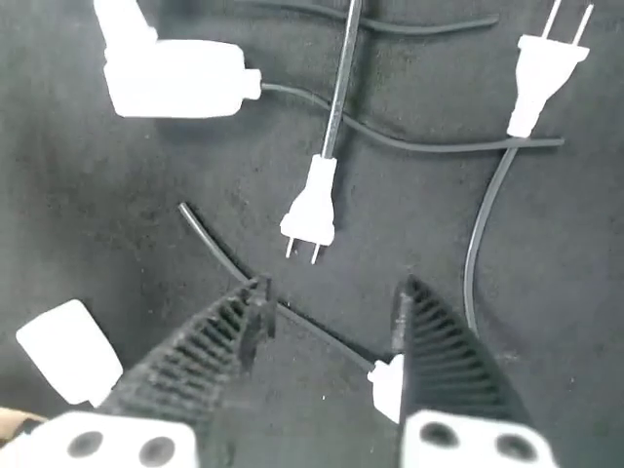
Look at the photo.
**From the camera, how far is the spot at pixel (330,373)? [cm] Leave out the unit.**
24.2

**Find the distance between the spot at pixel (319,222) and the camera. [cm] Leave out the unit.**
20.6

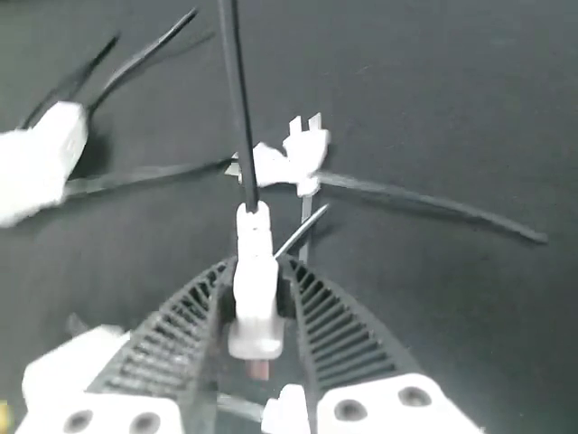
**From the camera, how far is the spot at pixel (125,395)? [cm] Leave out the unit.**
7.4

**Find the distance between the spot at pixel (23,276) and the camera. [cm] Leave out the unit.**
26.1

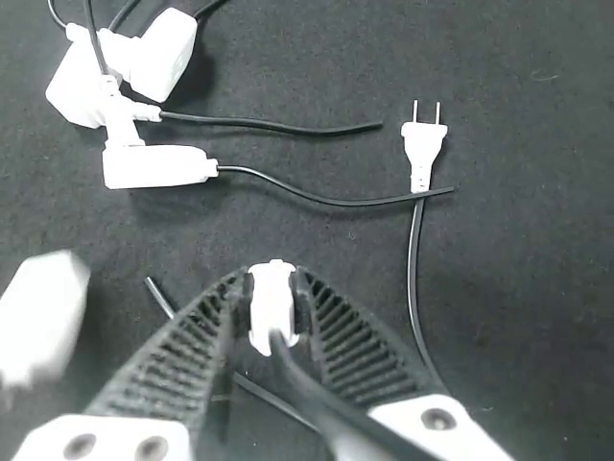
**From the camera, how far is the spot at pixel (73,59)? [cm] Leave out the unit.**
24.4

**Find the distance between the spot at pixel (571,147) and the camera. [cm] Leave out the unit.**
24.3

